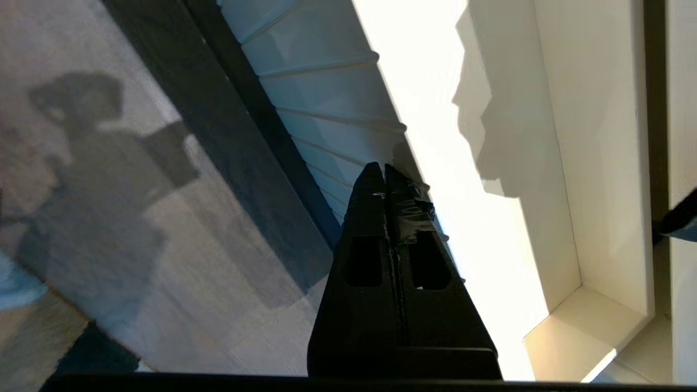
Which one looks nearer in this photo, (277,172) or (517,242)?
(517,242)

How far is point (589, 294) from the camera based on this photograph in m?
0.38

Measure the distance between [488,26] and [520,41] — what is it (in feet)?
0.12

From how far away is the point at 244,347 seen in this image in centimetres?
56.3

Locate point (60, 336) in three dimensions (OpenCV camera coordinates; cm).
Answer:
(-36.6, 17.6, 43.7)

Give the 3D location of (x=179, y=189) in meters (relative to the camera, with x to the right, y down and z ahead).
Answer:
(-0.225, -0.010, 0.459)

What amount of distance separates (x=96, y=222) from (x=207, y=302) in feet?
0.60

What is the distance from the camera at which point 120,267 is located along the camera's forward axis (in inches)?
17.75

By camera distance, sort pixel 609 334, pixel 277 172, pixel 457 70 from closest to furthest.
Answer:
pixel 457 70 < pixel 609 334 < pixel 277 172

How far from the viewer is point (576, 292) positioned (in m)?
0.39

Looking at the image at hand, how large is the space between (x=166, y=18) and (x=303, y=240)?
34.8 cm

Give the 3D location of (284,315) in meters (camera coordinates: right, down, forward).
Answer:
(-0.111, 0.198, 0.584)

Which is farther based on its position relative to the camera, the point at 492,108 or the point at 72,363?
the point at 72,363

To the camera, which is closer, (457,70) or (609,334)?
(457,70)

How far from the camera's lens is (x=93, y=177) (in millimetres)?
414

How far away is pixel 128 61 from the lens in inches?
15.79

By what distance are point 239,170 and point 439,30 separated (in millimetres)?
342

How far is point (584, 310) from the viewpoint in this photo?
14.66 inches

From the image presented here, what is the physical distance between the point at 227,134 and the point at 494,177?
0.34 metres

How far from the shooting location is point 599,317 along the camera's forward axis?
36.0cm

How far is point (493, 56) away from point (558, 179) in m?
0.14

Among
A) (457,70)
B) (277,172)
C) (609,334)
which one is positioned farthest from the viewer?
(277,172)

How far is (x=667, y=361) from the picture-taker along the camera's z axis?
1.029 feet
